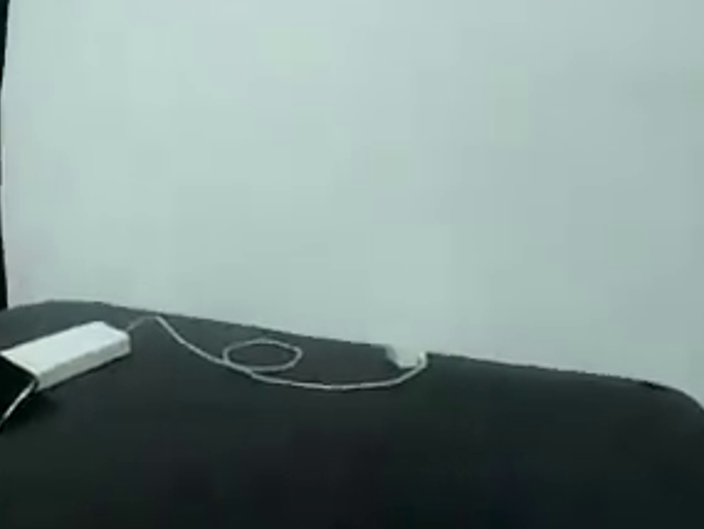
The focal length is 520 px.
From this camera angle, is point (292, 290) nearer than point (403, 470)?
No

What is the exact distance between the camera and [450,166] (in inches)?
28.94

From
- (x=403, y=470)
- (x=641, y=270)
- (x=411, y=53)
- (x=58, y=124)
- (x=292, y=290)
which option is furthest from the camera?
(x=58, y=124)

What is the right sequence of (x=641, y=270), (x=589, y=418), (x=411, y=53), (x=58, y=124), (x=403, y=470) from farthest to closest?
(x=58, y=124), (x=411, y=53), (x=641, y=270), (x=589, y=418), (x=403, y=470)

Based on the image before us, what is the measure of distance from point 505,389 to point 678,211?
0.361 meters

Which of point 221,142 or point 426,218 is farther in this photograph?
point 221,142

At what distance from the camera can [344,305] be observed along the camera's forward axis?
808mm

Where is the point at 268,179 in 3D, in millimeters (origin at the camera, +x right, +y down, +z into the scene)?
(-131, -138, 823)

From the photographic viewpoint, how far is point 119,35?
881mm

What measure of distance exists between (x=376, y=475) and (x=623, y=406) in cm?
36.7

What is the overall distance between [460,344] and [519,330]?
92 millimetres

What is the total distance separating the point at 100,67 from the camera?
0.901m

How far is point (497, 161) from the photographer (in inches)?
28.08

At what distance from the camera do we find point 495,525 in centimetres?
32.4

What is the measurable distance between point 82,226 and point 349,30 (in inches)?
25.20

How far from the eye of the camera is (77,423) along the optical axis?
0.428 m

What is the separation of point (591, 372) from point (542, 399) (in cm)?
16.6

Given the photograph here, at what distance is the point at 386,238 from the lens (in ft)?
2.542

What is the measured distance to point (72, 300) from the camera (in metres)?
0.986

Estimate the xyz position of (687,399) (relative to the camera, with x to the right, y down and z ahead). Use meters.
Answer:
(0.478, 0.159, 0.602)

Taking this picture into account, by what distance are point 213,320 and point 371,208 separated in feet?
1.117

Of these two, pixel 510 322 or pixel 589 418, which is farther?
pixel 510 322

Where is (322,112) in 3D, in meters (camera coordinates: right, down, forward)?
(-0.039, -0.235, 0.784)
